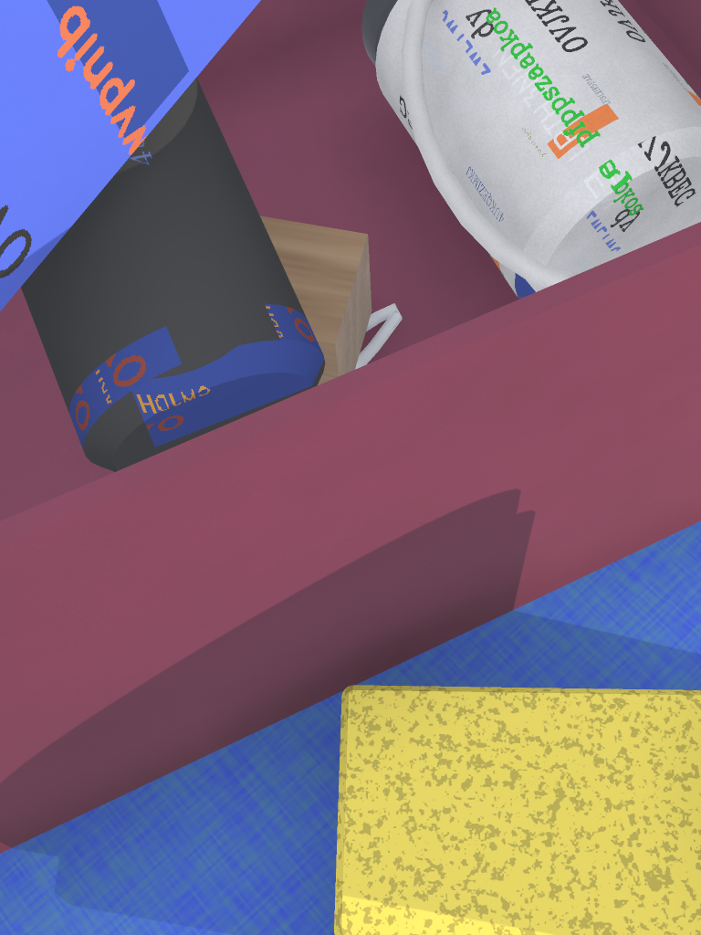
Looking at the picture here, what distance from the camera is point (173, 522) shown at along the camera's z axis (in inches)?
8.63

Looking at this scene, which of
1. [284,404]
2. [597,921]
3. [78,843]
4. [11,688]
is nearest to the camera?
[284,404]

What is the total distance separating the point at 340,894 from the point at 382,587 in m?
0.079

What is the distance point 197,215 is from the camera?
0.301 meters

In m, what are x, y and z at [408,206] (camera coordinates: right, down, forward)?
(0.022, -0.098, 0.438)

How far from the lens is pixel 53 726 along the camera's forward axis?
0.277 m

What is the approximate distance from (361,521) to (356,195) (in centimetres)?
21.7

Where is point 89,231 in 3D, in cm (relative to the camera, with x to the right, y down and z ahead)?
(-6.6, -6.0, 29.7)

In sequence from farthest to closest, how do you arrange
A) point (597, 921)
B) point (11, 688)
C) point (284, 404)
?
point (597, 921)
point (11, 688)
point (284, 404)

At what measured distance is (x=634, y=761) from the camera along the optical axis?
310mm

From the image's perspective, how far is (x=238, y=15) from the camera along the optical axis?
0.971 ft

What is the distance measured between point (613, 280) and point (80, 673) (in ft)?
0.463

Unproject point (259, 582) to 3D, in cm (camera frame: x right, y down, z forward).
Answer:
(-2.0, 2.6, 26.0)

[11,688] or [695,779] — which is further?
[695,779]

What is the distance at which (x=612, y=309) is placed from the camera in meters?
0.226

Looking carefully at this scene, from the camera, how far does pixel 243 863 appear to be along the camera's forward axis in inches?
13.25

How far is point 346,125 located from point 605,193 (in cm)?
15.0

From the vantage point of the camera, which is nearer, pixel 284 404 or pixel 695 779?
pixel 284 404

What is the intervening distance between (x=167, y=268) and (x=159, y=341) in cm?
2.0

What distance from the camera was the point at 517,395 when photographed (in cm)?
24.0

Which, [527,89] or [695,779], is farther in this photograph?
[527,89]

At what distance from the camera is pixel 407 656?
1.177 ft

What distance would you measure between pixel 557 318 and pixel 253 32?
0.298 meters
